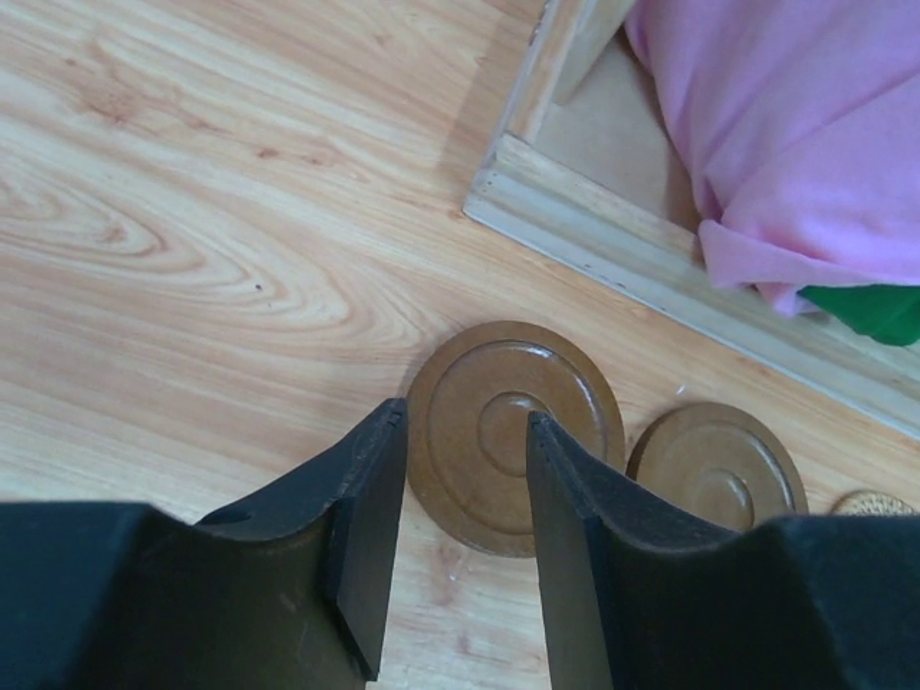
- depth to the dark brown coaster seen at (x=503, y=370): 0.266 meters.
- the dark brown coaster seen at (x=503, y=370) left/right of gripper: Right.
